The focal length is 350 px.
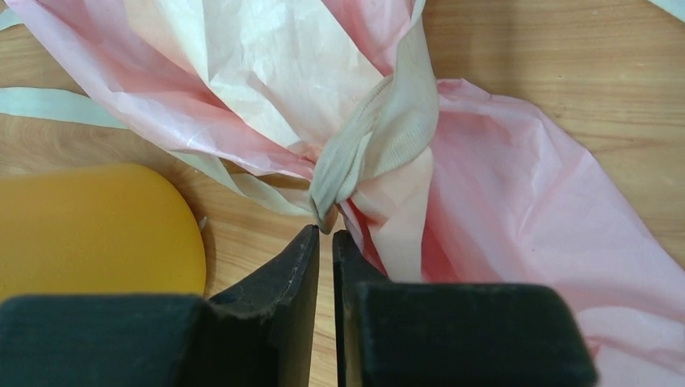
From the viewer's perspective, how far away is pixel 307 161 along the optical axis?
0.13 m

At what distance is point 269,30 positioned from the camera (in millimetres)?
110

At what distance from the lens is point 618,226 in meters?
0.13

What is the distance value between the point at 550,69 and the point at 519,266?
8.0 centimetres

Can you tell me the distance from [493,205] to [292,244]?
0.09 m

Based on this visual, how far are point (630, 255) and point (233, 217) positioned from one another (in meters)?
0.19

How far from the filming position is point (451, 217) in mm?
149

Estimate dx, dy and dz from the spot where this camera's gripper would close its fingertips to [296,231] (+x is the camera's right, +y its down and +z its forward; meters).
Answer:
(-0.018, 0.005, 0.046)

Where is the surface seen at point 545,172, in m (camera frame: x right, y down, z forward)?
(0.082, -0.007, 0.137)

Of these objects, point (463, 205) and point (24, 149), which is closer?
point (463, 205)

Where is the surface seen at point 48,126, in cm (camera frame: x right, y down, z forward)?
(-24.2, -5.4, 28.6)

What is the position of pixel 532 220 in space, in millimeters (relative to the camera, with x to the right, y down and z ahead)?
(79, 12, 140)

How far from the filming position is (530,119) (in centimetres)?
13.5

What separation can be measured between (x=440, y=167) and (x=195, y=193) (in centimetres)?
15.7

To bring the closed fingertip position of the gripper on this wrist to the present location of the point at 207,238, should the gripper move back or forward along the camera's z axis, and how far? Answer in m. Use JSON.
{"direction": "forward", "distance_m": 0.077}

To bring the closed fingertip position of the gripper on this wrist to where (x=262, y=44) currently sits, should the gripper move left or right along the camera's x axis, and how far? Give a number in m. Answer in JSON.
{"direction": "left", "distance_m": 0.019}

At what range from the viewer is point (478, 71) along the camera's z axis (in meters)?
0.14

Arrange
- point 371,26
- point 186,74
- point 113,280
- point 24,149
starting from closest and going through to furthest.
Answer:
point 371,26 < point 186,74 < point 113,280 < point 24,149

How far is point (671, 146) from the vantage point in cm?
12.2

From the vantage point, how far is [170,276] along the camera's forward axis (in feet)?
0.63

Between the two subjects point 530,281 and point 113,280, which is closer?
point 530,281

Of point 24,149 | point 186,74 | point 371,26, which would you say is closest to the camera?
point 371,26

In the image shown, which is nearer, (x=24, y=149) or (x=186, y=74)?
(x=186, y=74)

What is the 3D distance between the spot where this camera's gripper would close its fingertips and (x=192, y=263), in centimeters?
10.3

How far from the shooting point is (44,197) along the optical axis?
163 mm

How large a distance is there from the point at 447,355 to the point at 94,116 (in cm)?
30.6

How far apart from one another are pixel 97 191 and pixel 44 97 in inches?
6.70
